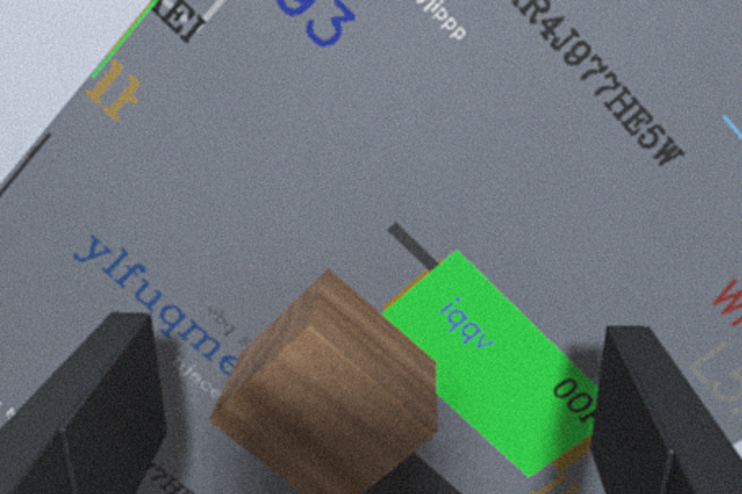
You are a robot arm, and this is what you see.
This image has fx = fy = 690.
To center on the book seen at (490, 164), the arm must translate right.
The forward offset of the book seen at (490, 164) from the gripper's fingertips along the gripper's pointing direction is 1.8 cm.
Moving straight along its axis, the tool tip reaches the level of pixel (207, 146) after 1.9 cm.
In the photo, pixel (207, 146) is found to the left of the gripper.
